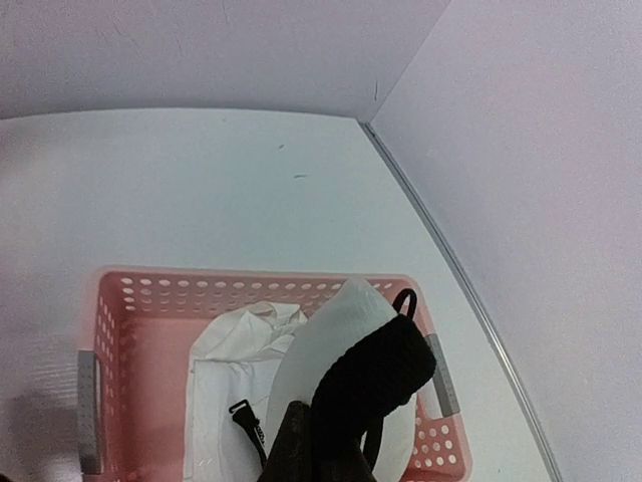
Prompt: How much farther from the viewer is the spot at pixel (375, 20) than the spot at pixel (153, 227)?
Response: Something like 0.130 metres.

Prompt: From the camera's viewpoint, is the spot at pixel (464, 460) closer in than the spot at pixel (304, 65)?
Response: Yes.

Prompt: depth check: the spot at pixel (432, 381) beyond the spot at pixel (584, 437)?
Response: No.

Prompt: What distance is there between the spot at pixel (375, 20) and the spot at pixel (584, 437)?
Response: It comes to 0.732 metres.

Prompt: What's the range from the camera to the spot at pixel (322, 212)?
Response: Depth: 0.459 metres.

Prompt: Measure the straight-line distance from the spot at pixel (464, 460) to the spot at pixel (304, 65).
Response: About 0.564 metres.

Prompt: how far the spot at pixel (153, 227) from the spot at pixel (432, 381)
Response: Straight line: 0.320 metres.

